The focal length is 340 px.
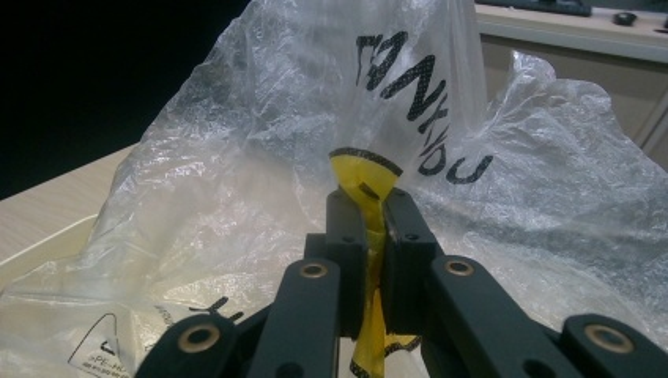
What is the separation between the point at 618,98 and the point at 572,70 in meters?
0.180

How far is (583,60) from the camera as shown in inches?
46.74

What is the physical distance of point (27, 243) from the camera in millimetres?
407

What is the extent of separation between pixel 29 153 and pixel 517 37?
4.907ft

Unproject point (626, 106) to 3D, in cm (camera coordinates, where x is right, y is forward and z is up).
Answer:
(102.9, 118.8, 29.5)

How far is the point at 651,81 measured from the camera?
112.0 centimetres

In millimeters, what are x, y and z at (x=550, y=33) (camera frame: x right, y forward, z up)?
(754, 1172, 542)

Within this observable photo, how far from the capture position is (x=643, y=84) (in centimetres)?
113.3

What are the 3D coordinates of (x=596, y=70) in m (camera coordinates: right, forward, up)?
(0.919, 1.182, 0.420)

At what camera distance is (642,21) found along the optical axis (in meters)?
1.237

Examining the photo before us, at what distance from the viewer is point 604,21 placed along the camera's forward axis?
1.226 meters

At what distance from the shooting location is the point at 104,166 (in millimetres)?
539

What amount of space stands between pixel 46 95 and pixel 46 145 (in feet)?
0.368

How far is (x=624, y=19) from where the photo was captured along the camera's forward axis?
1202 millimetres

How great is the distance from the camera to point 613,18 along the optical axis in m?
1.257

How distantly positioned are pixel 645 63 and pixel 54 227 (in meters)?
1.595
